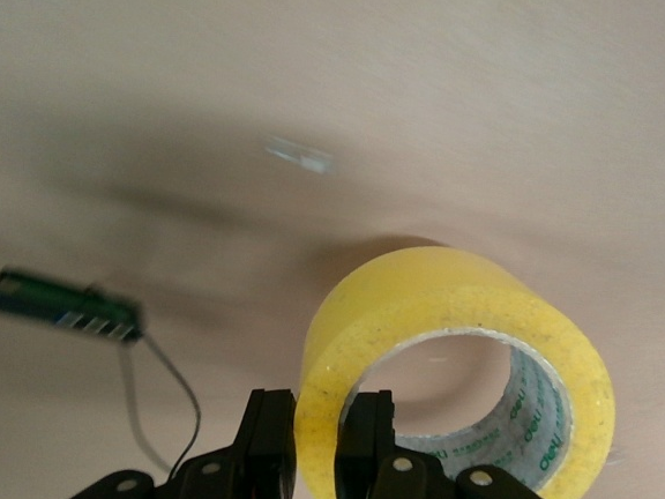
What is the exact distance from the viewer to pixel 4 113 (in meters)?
0.195

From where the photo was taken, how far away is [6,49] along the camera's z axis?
18.8 cm

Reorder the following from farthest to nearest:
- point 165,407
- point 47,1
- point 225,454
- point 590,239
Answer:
point 165,407, point 590,239, point 47,1, point 225,454

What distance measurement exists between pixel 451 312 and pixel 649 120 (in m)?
0.161

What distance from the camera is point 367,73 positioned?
0.634ft

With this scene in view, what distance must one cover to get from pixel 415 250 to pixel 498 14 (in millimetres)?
113

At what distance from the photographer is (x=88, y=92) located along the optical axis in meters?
0.194

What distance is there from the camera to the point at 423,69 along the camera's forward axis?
19.3 centimetres

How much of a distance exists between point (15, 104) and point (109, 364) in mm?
129

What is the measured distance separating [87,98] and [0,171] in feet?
0.173

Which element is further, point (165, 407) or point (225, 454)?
point (165, 407)

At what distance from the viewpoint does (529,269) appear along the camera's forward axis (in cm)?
22.3

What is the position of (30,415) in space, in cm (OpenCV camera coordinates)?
(-16.3, 8.9, 24.3)

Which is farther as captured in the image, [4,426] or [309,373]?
[4,426]

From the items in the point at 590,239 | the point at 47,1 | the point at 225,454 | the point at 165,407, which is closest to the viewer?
the point at 225,454

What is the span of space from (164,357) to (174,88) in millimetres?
133

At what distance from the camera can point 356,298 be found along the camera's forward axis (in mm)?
133

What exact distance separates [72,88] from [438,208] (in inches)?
6.64

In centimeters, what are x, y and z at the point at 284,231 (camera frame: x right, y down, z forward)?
(-2.3, -0.8, 21.4)

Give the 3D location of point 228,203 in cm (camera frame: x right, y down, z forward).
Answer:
(-4.8, -2.1, 20.9)

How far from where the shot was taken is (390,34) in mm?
189

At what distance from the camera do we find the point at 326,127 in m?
0.200

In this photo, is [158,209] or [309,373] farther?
[158,209]
